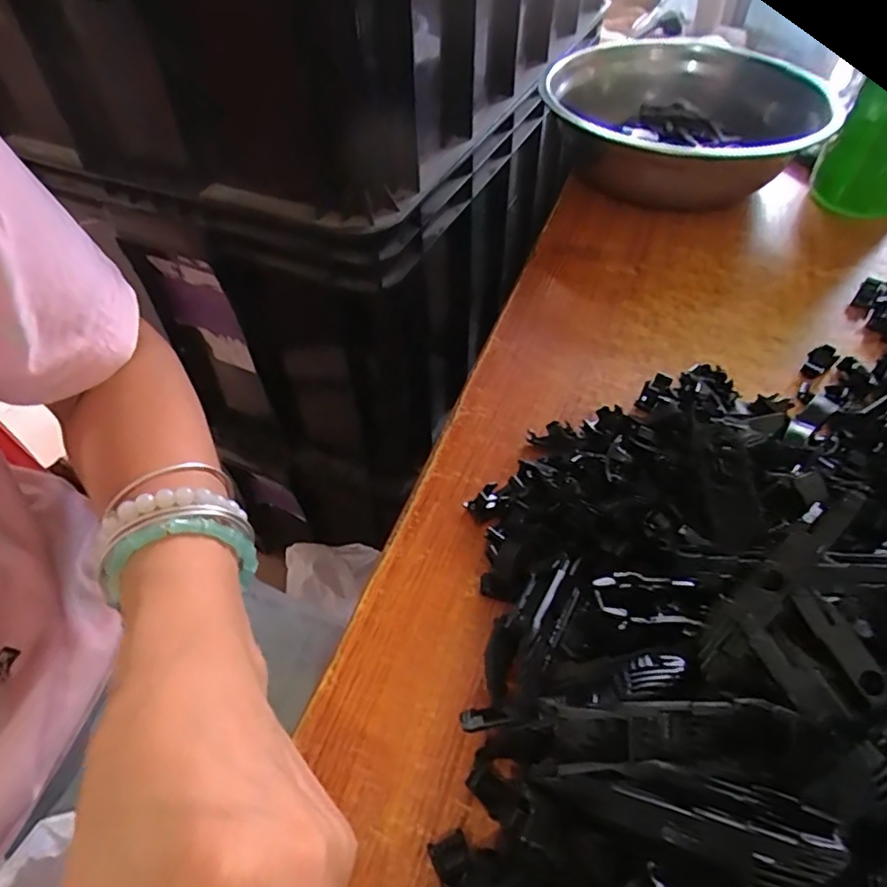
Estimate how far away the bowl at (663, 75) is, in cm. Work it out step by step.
Edge pixels: (561, 129), (845, 115)
Real size ≈ 20.8 cm
Size in the image = √((845 − 561)² + (129 − 115)²) = 284 px
Focal length ≈ 600 px
Distance = focal length × real size / size in the image = 600 × 20.8 / 284 = 43.9 cm
